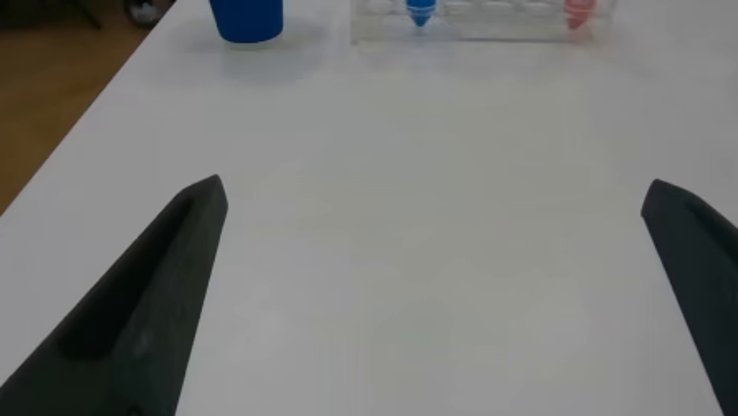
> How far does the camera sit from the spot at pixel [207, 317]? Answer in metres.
0.273 metres
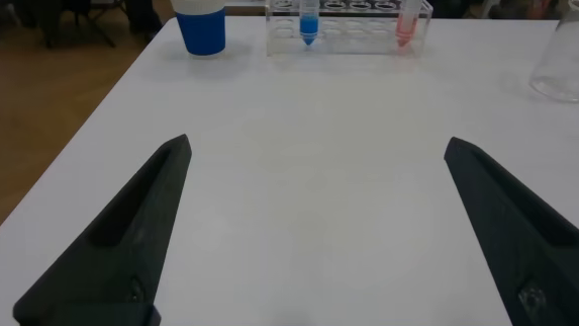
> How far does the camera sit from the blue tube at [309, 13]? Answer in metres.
0.460 metres
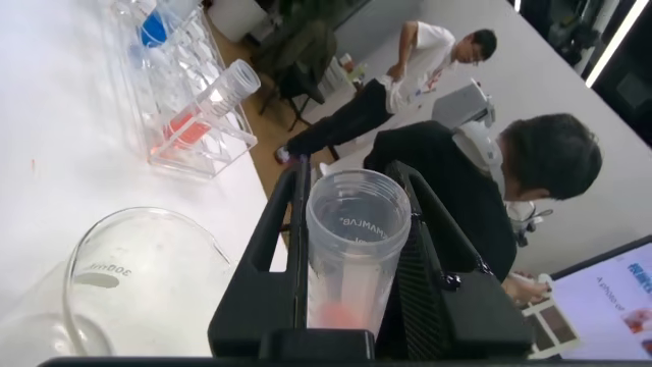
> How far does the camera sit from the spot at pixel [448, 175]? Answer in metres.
0.791 metres
